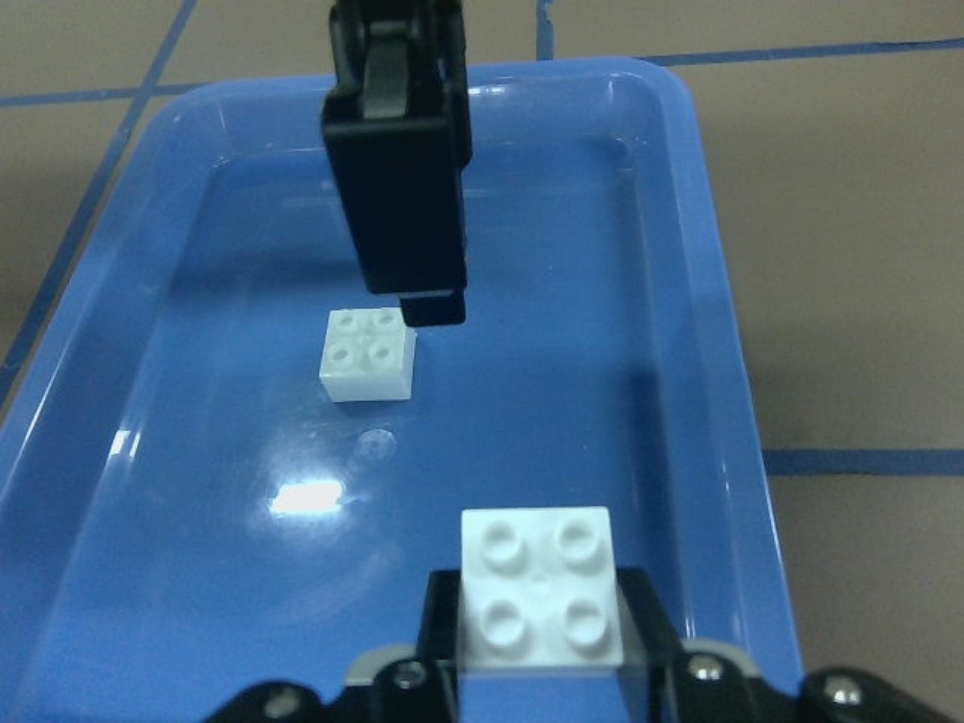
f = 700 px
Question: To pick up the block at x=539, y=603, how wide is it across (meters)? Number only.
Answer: 0.031

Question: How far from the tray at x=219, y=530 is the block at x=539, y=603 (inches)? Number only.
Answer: 6.2

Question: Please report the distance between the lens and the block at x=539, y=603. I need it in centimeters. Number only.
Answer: 14.0

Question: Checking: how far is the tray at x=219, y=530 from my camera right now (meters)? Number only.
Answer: 0.254

